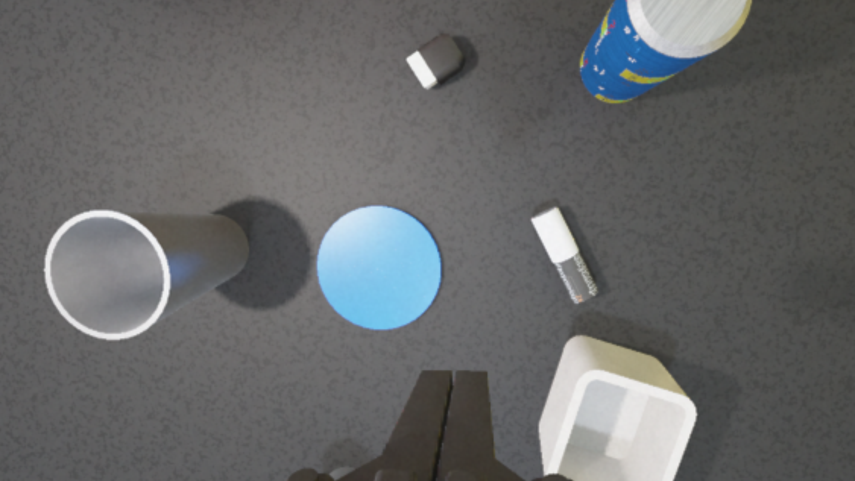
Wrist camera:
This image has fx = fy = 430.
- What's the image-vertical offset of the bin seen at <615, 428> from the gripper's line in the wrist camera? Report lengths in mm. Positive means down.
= 138
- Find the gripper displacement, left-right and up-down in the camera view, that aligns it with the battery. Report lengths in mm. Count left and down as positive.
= (-63, -4)
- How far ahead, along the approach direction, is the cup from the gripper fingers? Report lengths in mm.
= 179
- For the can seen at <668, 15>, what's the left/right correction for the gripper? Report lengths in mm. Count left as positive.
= -86
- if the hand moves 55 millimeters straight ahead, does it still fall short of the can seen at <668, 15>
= yes
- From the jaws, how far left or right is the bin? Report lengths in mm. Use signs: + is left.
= -108
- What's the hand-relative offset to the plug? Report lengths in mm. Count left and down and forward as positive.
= (29, -142, 203)
